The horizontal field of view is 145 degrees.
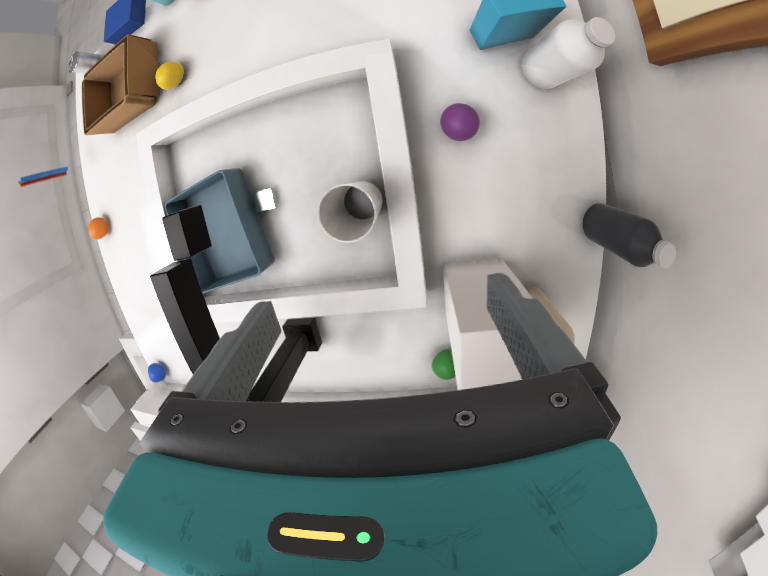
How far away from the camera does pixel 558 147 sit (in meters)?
0.40

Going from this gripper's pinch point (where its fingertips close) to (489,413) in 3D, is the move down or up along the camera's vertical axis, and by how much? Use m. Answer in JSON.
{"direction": "down", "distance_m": 0.017}

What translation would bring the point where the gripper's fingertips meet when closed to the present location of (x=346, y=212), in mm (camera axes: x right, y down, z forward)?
(-54, -123, 296)

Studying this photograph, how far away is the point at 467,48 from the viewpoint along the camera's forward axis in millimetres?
350

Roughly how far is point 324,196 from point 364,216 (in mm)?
123

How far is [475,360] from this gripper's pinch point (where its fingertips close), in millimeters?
195

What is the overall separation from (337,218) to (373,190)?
0.206 feet

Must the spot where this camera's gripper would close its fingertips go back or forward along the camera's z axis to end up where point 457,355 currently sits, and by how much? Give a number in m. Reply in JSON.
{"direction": "forward", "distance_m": 0.182}

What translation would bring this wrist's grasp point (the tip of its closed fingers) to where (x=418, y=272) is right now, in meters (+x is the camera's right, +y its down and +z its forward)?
(0.053, -0.031, 0.290)

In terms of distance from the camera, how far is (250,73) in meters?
0.39

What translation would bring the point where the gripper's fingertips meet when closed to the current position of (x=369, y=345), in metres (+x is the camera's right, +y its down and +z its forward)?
(-0.025, 0.102, 0.422)

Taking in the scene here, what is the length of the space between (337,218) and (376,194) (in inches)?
2.48

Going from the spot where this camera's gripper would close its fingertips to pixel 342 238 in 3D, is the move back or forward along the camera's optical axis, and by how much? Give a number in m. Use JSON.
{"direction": "forward", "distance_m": 0.212}

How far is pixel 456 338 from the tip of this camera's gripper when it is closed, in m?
0.21

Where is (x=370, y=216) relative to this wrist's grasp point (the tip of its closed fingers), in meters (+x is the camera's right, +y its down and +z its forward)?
(-0.018, -0.117, 0.301)

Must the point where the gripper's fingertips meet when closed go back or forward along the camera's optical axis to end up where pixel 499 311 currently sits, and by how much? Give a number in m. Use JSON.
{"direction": "back", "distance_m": 0.026}

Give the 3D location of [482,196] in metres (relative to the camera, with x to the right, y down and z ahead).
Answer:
(0.154, -0.143, 0.444)

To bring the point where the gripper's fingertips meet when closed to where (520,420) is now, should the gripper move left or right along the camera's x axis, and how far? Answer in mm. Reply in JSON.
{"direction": "right", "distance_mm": 30}

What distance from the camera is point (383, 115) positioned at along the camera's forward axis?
1.173ft

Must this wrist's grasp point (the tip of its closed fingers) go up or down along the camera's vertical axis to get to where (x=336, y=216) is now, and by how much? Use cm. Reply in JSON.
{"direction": "up", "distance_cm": 10.7}
